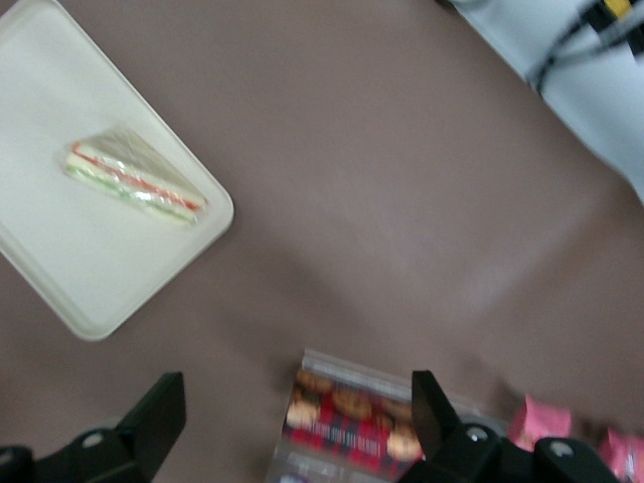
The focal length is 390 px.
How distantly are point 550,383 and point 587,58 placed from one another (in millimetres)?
398

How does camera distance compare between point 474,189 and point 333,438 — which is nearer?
point 333,438

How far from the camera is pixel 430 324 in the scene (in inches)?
19.47

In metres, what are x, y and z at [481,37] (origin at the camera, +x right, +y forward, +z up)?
(0.194, 0.481, 0.256)

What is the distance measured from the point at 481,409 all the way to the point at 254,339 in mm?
307

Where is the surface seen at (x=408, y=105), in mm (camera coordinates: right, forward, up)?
(102, 485, 172)

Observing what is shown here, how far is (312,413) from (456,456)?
328mm

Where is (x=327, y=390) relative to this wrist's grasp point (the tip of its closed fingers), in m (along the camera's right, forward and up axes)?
(0.011, 0.285, -0.116)

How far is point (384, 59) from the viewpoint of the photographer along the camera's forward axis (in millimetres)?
484

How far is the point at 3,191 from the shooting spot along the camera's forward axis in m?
0.494

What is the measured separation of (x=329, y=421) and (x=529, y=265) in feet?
1.029

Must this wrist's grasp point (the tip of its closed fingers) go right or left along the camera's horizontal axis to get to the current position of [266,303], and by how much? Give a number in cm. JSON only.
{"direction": "left", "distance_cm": 6.7}

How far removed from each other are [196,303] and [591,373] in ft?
1.690

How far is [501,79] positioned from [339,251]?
0.970 feet

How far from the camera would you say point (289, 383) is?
1.636 feet

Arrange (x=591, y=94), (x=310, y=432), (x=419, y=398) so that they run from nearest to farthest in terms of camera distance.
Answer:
(x=419, y=398), (x=310, y=432), (x=591, y=94)

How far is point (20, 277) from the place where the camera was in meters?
0.500

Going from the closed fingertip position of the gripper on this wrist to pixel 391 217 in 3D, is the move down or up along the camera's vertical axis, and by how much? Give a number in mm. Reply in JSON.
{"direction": "up", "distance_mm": 84}

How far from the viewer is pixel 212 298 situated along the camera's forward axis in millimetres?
498

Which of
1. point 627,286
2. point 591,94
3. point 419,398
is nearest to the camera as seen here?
point 419,398

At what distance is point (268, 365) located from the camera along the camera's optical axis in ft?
1.638

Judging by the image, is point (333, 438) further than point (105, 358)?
No

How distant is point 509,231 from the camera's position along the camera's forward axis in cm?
48.9

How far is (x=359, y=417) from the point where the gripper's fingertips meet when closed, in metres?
0.282

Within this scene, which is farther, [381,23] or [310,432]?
[381,23]

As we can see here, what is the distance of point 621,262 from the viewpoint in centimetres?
48.8

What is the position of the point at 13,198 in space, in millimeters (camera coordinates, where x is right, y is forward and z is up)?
(-403, 495, 56)
